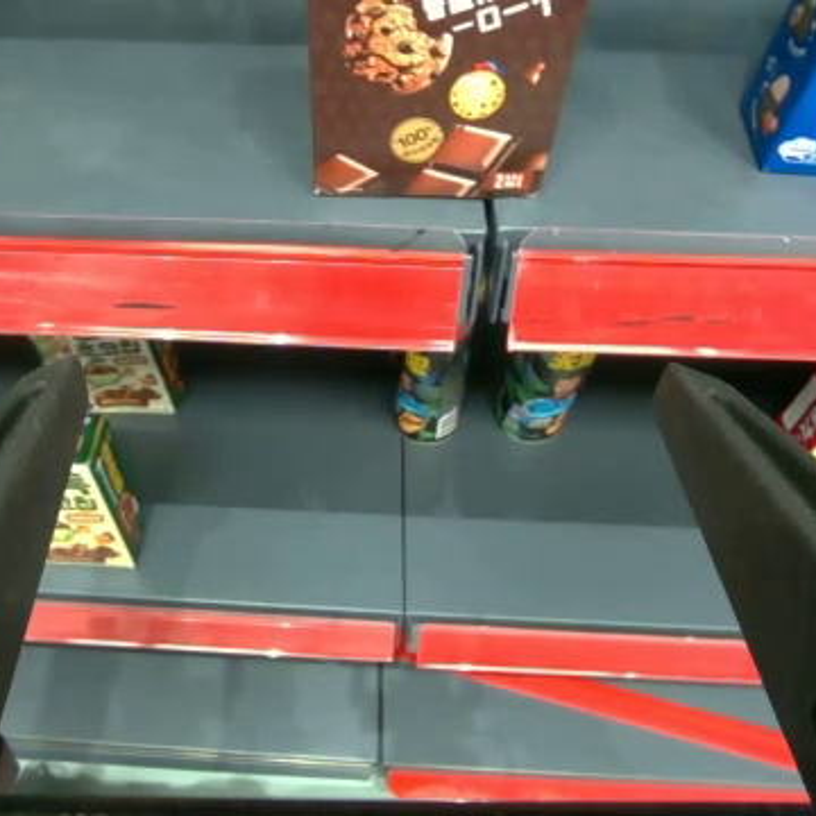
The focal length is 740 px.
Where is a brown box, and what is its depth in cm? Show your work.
Location: (440, 71)
Endpoints: (313, 98), (563, 98)
Apparent span = 563 - 313 = 250 px
True span ≈ 9.4 cm
Distance = focal length * true span / apparent span = 740 * 9.4 / 250 = 27.8 cm
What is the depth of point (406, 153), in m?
0.295
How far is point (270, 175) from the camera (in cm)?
31.0
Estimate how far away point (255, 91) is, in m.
0.342
